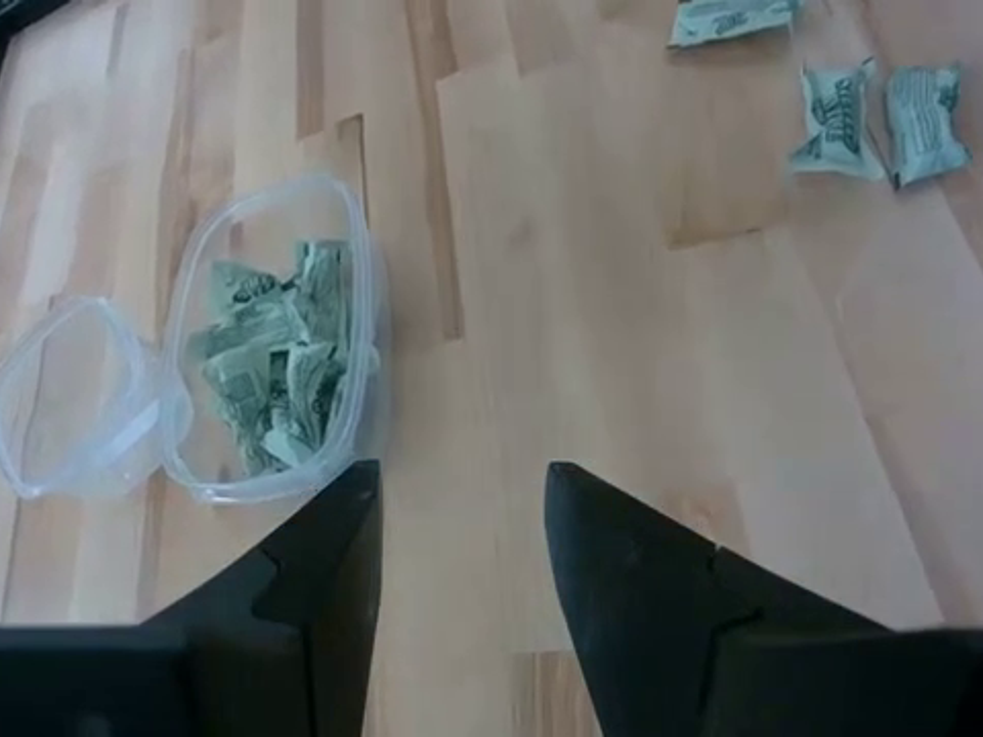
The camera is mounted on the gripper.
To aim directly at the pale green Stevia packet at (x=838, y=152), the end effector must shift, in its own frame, up.
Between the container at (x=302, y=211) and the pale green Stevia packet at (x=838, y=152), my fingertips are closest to the pale green Stevia packet.
